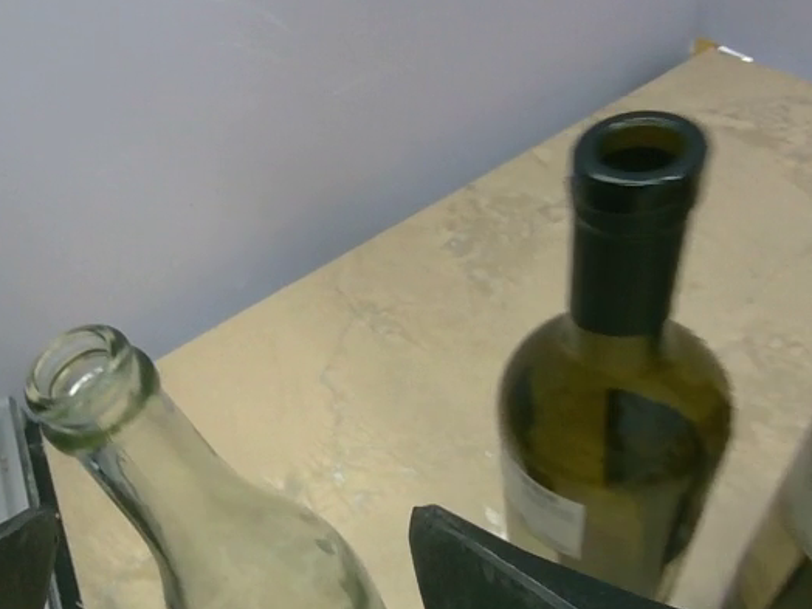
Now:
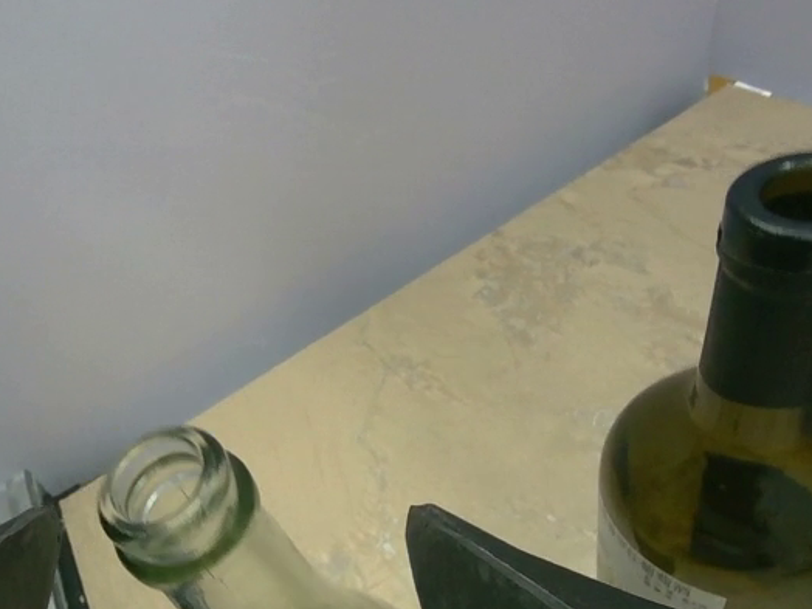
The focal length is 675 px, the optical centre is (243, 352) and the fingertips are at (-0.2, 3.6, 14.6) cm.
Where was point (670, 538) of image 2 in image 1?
[548, 457]
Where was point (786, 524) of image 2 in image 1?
[638, 442]
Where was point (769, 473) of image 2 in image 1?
[625, 397]
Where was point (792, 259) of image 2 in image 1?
[619, 203]
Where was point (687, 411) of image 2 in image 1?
[560, 343]
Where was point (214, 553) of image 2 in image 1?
[118, 425]
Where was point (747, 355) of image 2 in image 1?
[598, 291]
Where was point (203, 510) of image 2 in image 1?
[106, 387]
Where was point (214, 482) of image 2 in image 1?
[114, 364]
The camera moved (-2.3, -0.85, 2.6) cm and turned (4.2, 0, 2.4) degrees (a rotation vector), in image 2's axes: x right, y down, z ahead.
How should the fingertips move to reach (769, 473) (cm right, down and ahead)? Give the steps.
In image 1: (625, 397)
Lens distortion: small
Corrected for the turn = (625, 397) rotated by (-4.2, 0, -2.4) degrees = (630, 431)
Parallax in x = 630 - 769 = -139 px
Pixels from centre = 630 - 243 = 387 px
Depth = (focal length * move right - pixels from centre * move ahead) / parallax = (675 * (-2.3) - 387 * 2.6) / (-139) = (-1552.5 - 1006.2) / (-139) = -2558.7 / (-139) = 18.4 cm
Right of the camera ~ 14.6 cm
Down from the camera ~ 3.4 cm
Offset = (right, down, depth) - fingertips = (14.6, 3.4, 18.4) - (-0.2, 3.6, 14.6) = (14.8, -0.2, 3.8) cm
Between the fingers? no
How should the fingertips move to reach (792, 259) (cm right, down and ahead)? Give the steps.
In image 1: (619, 203)
Lens distortion: small
Corrected for the turn = (619, 203) rotated by (-4.2, 0, -2.4) degrees = (608, 239)
Parallax in x = 608 - 792 = -184 px
Pixels from centre = 608 - 243 = 365 px
Depth = (focal length * move right - pixels from centre * move ahead) / parallax = (675 * (-2.3) - 365 * 2.6) / (-184) = (-1552.5 - 949) / (-184) = -2501.5 / (-184) = 13.6 cm
Right of the camera ~ 11.3 cm
Down from the camera ~ -1.9 cm
Offset = (right, down, depth) - fingertips = (11.3, -1.9, 13.6) - (-0.2, 3.6, 14.6) = (11.5, -5.5, -1.0) cm
Between the fingers? no
